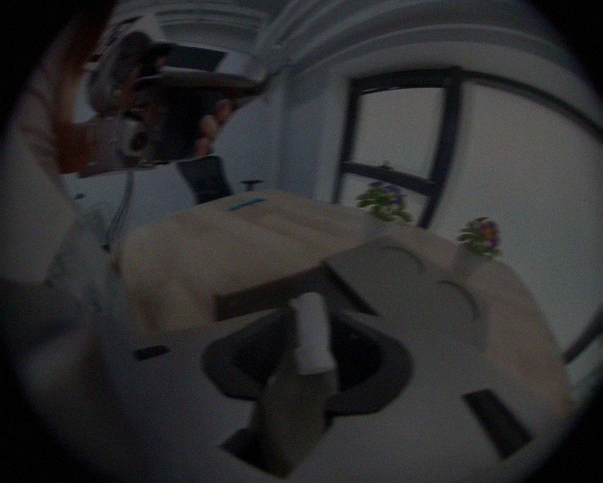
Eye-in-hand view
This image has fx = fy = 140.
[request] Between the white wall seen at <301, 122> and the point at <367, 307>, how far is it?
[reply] The distance separating the point at <367, 307> and the white wall seen at <301, 122> is roughly 65.7 inches.
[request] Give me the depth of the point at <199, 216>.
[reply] Measured from the camera, the point at <199, 216> is 15.7 inches away.
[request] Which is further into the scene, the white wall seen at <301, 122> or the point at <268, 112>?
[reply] Ranking the white wall seen at <301, 122> and the point at <268, 112> by depth, the farther comes out as the point at <268, 112>.
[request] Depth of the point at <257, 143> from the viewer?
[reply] The camera depth at the point at <257, 143> is 61.4 inches.
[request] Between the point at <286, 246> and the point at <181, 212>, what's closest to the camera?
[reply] Weighing the point at <286, 246> against the point at <181, 212> for camera distance, the nearer is the point at <286, 246>.
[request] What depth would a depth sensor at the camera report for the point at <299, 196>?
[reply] The point at <299, 196> lies at roughly 26.6 inches from the camera.
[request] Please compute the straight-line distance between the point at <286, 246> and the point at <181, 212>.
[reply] The distance of the point at <286, 246> from the point at <181, 212> is about 17.8 inches.
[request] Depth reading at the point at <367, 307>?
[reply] In camera coordinates, the point at <367, 307> has a depth of 5.4 inches.
